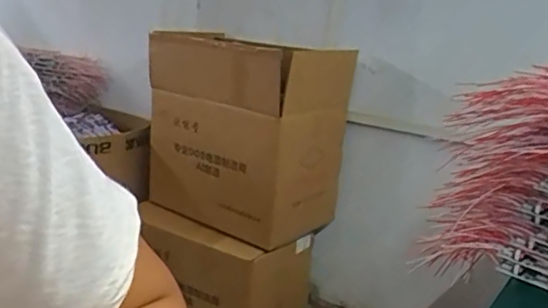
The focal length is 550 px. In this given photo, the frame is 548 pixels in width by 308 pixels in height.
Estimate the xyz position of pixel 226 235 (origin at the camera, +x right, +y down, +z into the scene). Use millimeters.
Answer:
(-124, 213, 1434)

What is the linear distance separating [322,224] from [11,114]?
1.409 metres

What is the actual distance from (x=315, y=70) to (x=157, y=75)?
52.1 cm

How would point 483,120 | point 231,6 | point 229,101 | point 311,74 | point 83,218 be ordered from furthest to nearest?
point 231,6 → point 229,101 → point 311,74 → point 483,120 → point 83,218

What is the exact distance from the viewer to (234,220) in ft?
4.682

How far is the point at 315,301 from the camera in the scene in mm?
1670

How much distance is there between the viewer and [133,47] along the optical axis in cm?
172.4

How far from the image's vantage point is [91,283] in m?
0.292

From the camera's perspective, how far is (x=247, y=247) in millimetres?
1391

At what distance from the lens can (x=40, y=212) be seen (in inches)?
10.46

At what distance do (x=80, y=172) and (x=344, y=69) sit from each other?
1.189 meters

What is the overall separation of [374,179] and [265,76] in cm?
39.6

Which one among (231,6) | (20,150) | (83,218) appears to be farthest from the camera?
(231,6)

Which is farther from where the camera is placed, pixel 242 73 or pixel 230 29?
pixel 230 29

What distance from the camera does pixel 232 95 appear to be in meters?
1.463

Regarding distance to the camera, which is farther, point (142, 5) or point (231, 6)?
point (231, 6)

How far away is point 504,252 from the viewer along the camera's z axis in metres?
0.599

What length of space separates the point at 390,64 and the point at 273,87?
342 mm

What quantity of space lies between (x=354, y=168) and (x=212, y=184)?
0.410m

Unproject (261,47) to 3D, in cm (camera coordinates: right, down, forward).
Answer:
(-3.2, -27.2, 139.8)

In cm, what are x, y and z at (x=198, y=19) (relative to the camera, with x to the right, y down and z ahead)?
(-27.1, -48.0, 196.2)

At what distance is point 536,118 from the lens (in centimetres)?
54.6

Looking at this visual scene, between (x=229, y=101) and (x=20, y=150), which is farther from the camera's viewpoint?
(x=229, y=101)
